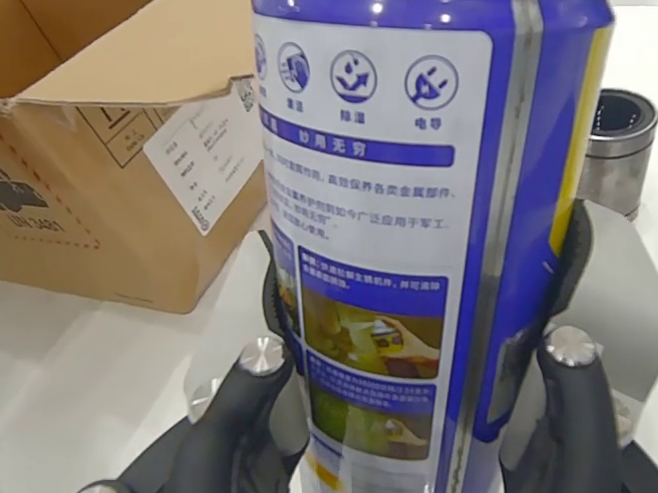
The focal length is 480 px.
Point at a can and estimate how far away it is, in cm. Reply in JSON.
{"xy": [434, 29], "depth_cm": 6.3}
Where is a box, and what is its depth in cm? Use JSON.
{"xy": [28, 161], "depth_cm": 22.8}
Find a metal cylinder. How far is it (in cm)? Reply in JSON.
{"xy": [621, 139], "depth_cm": 24.0}
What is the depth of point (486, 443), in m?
0.106
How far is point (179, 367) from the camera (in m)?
0.286
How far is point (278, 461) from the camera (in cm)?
9.1
